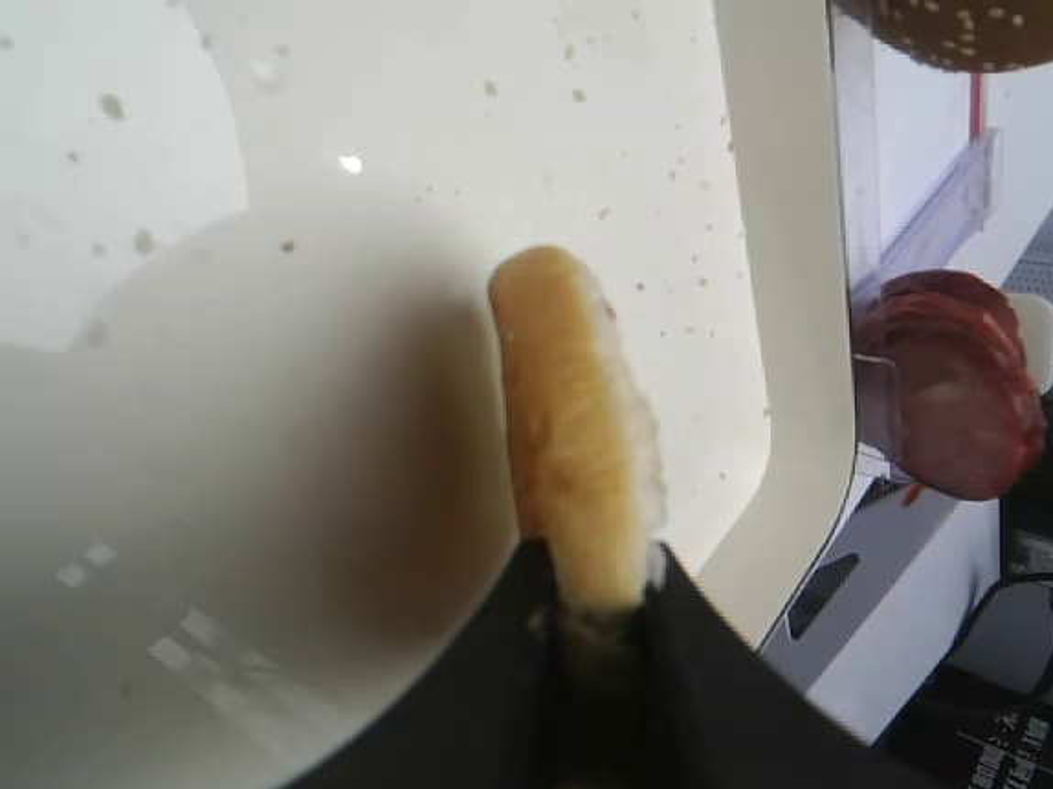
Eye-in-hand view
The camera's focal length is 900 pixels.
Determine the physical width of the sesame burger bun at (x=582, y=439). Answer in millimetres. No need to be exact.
18

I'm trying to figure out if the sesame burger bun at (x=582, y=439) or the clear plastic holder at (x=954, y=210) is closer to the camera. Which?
sesame burger bun

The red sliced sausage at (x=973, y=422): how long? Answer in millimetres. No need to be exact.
73

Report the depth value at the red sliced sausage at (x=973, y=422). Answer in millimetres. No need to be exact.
262

